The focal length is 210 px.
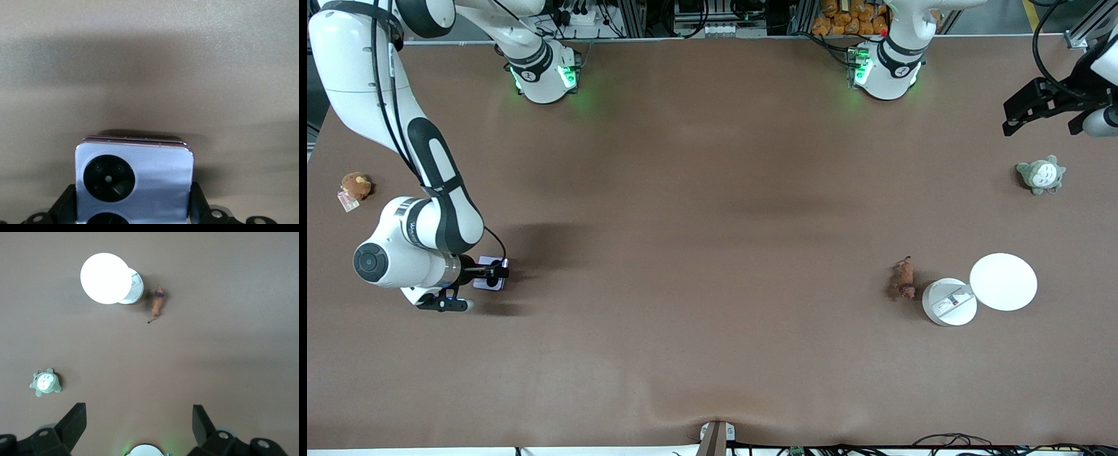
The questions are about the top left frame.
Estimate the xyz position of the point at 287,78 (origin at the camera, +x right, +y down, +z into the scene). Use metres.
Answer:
(0.086, -0.021, 0.130)

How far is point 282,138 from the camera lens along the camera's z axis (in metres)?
0.142

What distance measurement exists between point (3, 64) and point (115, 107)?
7.8 cm

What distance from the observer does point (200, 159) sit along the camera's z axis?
0.150 metres

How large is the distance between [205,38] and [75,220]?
0.145m

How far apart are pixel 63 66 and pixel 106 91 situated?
0.032 m

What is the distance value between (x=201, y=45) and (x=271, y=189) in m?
0.118

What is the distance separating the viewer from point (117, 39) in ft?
0.419

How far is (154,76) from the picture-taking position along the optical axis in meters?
0.134

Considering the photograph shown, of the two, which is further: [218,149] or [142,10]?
[218,149]

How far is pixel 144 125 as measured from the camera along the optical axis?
14.4cm

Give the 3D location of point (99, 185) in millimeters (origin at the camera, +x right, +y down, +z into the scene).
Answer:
(-31, 46, 129)

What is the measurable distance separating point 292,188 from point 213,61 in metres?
0.113

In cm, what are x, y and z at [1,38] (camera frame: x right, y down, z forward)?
(-9.4, -4.7, 13.0)

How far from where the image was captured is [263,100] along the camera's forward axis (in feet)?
0.444

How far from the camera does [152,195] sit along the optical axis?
0.130 meters

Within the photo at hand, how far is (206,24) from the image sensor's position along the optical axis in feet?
0.404

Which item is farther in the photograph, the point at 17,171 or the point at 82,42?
the point at 17,171

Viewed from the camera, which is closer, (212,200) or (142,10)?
(142,10)

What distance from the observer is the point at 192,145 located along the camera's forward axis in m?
0.147

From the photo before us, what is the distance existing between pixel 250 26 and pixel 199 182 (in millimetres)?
111
